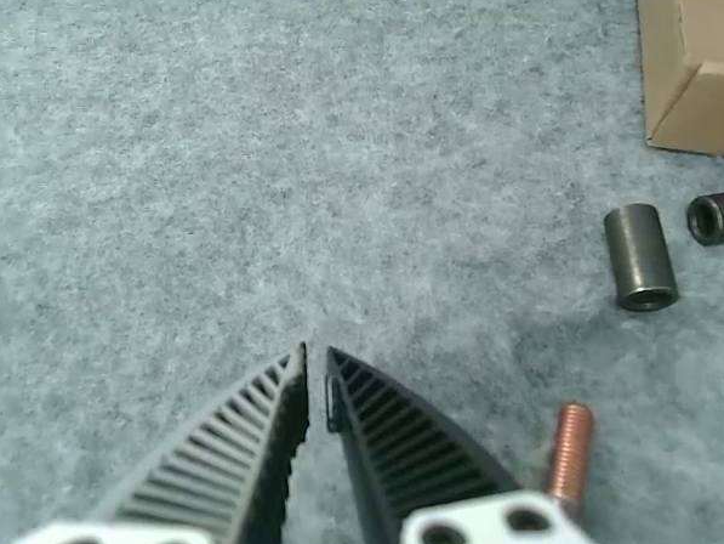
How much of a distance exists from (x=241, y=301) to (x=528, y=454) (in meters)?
0.11

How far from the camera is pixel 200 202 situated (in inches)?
8.75

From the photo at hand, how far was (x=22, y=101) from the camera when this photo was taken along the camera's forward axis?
261 millimetres

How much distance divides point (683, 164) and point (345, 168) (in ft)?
0.44

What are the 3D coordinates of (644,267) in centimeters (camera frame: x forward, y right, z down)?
(18.0, 9.3, -0.1)

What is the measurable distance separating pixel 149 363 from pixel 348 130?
0.404ft

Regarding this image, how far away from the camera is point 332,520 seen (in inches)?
6.45

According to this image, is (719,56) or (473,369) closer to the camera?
(473,369)

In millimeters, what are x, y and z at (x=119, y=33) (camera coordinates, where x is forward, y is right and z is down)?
(279, -123, -121)

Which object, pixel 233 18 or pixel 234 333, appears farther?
pixel 233 18

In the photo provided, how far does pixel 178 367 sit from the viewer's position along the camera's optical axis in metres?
0.19

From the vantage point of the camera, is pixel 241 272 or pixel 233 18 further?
pixel 233 18

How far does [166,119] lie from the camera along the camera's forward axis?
246 millimetres

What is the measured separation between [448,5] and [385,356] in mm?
184

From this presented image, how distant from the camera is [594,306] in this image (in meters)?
0.19

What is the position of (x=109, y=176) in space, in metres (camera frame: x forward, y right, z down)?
(0.233, -0.107, -0.040)

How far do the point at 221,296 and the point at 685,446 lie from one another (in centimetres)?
16.0

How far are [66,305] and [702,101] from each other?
243 millimetres

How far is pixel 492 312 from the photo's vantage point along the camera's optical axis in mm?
191

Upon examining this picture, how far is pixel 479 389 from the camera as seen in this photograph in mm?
179

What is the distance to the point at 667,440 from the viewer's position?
0.551 feet
